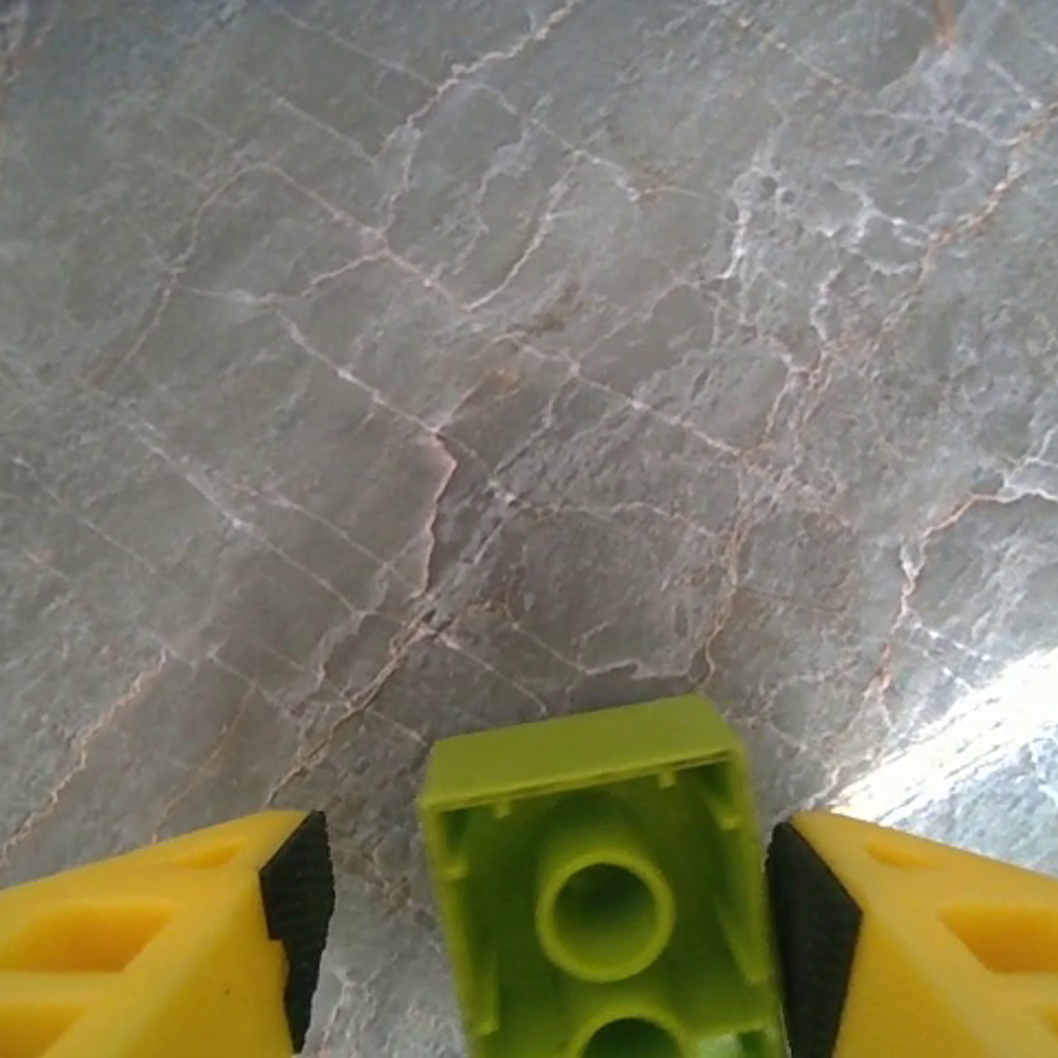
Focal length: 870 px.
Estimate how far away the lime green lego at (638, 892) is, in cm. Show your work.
Actual span ≈ 3.1 cm
Edge pixels: (443, 927), (762, 871)
Apparent span = √((762 − 443)² + (927 − 871)²) = 324 px
Depth = focal length × actual span / apparent span = 870 × 3.1 / 324 = 8.3 cm
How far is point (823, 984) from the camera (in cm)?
7.8
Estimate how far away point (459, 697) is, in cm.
10.5
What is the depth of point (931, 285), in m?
0.103
